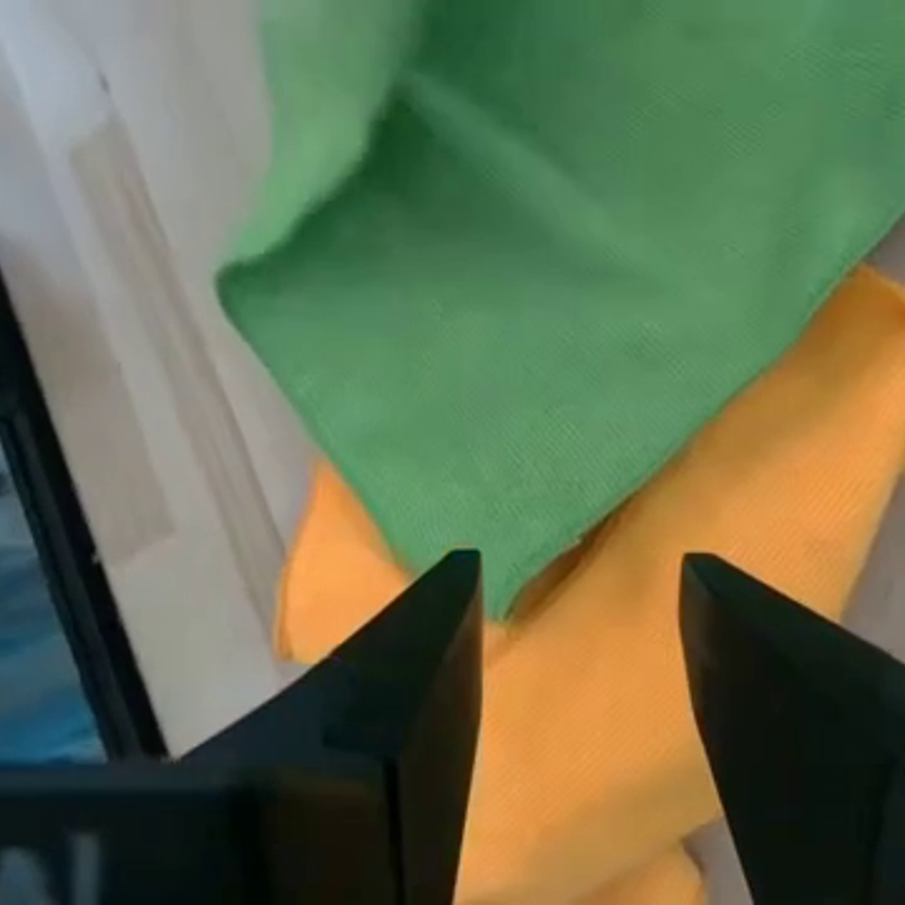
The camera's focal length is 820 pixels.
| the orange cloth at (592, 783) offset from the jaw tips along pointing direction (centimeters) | 9.5 |
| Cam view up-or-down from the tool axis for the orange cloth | down |
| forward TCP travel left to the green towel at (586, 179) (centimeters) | 19.6 |
